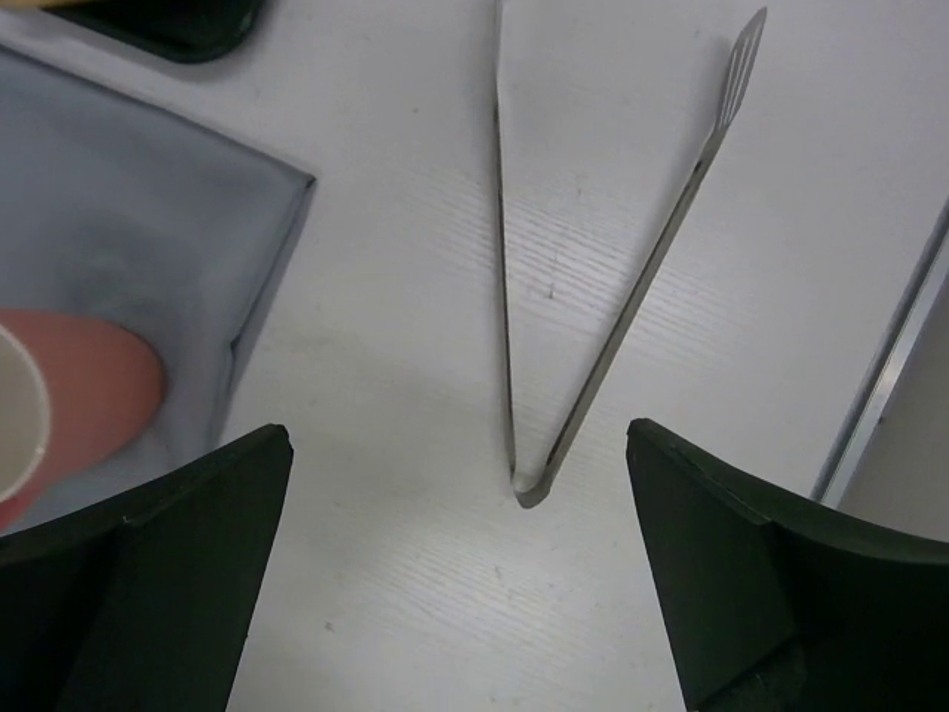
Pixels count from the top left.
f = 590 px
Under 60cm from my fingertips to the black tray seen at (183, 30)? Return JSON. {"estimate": true}
